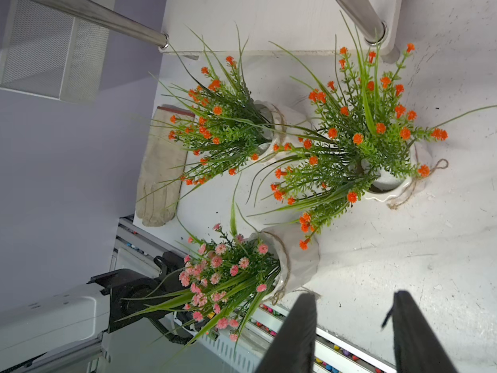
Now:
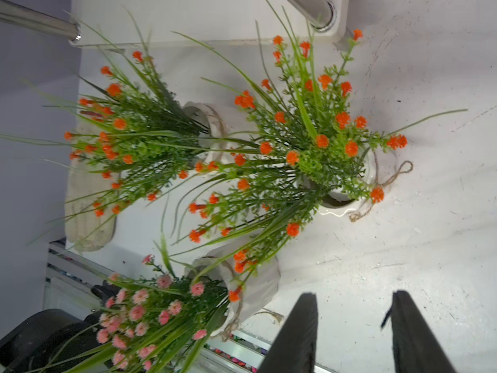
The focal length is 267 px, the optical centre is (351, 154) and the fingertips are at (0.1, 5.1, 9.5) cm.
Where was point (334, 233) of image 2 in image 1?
[372, 222]
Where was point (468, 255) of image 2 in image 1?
[496, 250]
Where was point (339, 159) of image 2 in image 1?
[393, 144]
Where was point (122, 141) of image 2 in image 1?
[214, 125]
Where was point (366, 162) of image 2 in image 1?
[410, 154]
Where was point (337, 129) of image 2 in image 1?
[391, 121]
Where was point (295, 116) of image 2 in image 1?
[353, 112]
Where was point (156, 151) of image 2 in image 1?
[236, 136]
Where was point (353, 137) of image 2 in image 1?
[406, 126]
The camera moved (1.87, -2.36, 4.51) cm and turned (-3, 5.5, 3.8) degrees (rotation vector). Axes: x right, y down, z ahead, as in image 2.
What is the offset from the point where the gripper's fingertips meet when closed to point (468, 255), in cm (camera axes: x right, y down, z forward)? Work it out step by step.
In image 1: (496, 250)
Lens distortion: small
Corrected for the turn = (496, 250) rotated by (3, -5.5, -3.8) degrees = (468, 222)
Disparity in y = 222 - 255 = -33 px
Pixels from centre = 222 - 154 = 68 px
Depth = (focal length * move down - pixels from centre * move ahead) / disparity = (267 * (-2.36) - 68 * 4.51) / (-33) = (-630.12 - 306.68) / (-33) = -936.8 / (-33) = 28.4 cm
Right of the camera: about 12.5 cm
Down from the camera: about 10.0 cm
From the fingertips = (right, down, depth) - fingertips = (12.5, 10.0, 28.4) - (0.1, 5.1, 9.5) = (12.4, 4.9, 18.9) cm
If I closed now, would that point be between the fingertips? no
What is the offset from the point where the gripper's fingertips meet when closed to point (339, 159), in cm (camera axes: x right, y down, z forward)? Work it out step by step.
In image 1: (393, 144)
Lens distortion: small
Corrected for the turn = (393, 144) rotated by (3, -5.5, -3.8) degrees = (366, 128)
Disparity in y = 128 - 159 = -31 px
Pixels from centre = 128 - 154 = -26 px
Depth = (focal length * move down - pixels from centre * move ahead) / disparity = (267 * (-2.36) - (-26) * 4.51) / (-31) = (-630.12 - (-117.26)) / (-31) = -512.86 / (-31) = 16.5 cm
Right of the camera = (x - centre x) * depth / focal length = (339 - 351) * 16.5 / 267 = -0.7 cm
Down from the camera = (y - centre y) * depth / focal length = (159 - 154) * 16.5 / 267 = 0.3 cm
From the fingertips = (right, down, depth) - fingertips = (-0.7, 0.3, 16.5) - (0.1, 5.1, 9.5) = (-0.8, -4.8, 7.0) cm
If I closed now, would that point be between the fingertips? no
